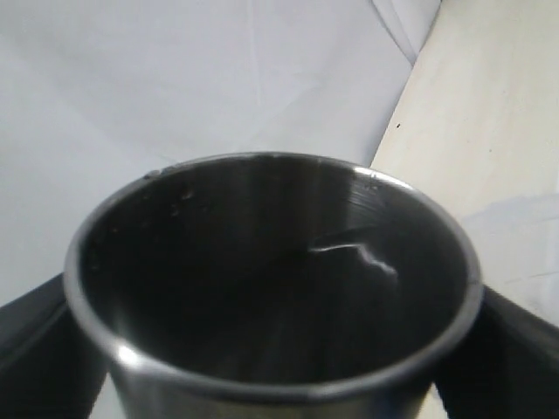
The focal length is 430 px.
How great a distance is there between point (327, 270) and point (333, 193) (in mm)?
26

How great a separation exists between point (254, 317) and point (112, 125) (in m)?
0.294

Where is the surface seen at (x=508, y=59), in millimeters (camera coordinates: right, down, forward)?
(274, -155, 515)

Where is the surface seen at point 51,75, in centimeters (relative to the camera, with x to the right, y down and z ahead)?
(-18.7, -9.5, 35.9)

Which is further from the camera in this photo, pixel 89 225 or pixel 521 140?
pixel 521 140

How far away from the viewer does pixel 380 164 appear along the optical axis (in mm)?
554

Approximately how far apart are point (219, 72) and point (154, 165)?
12.6cm

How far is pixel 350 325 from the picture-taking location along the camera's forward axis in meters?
0.136

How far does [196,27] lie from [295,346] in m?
0.383

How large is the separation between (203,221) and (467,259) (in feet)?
0.244

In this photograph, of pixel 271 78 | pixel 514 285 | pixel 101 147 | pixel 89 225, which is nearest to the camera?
pixel 89 225

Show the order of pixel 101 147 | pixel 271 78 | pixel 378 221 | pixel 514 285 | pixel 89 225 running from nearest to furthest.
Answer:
pixel 89 225 → pixel 378 221 → pixel 514 285 → pixel 101 147 → pixel 271 78

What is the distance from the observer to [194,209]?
0.419 feet

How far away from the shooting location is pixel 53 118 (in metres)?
0.354

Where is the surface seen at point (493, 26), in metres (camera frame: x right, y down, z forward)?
(0.294, -0.223, 0.591)

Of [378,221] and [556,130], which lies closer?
[378,221]

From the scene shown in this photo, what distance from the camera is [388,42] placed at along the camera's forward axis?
2.128ft

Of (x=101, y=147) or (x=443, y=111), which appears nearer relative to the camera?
(x=101, y=147)

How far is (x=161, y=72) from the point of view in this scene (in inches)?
16.43

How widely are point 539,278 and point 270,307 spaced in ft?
0.822

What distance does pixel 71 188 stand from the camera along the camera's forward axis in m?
0.352

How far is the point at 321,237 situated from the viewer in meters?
0.138

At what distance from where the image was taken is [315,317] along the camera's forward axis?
0.463 feet
